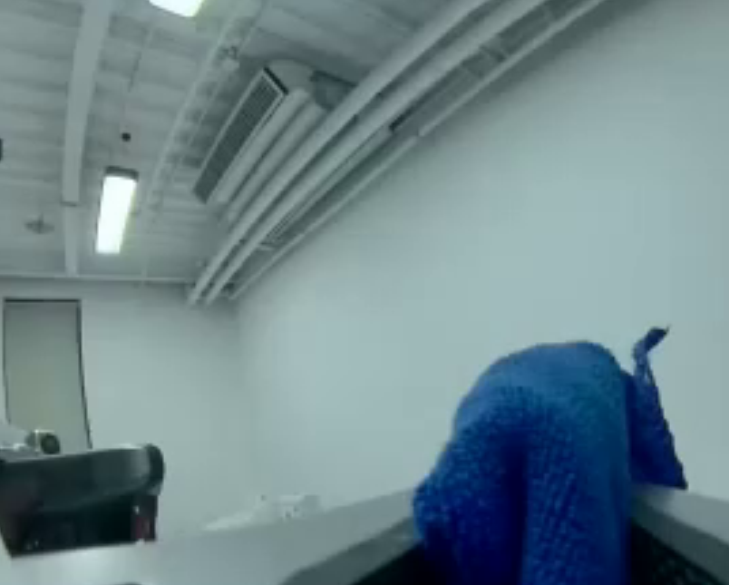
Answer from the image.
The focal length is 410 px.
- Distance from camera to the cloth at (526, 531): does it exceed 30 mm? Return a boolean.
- True
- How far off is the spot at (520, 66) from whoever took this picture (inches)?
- Close to 62.4 in.
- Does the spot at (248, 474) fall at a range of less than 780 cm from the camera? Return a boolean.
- True
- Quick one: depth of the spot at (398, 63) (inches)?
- 60.7 in or so.
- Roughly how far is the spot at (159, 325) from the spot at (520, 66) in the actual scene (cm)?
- It's about 362.3 cm.
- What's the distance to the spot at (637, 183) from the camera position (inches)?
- 45.5 in or so.
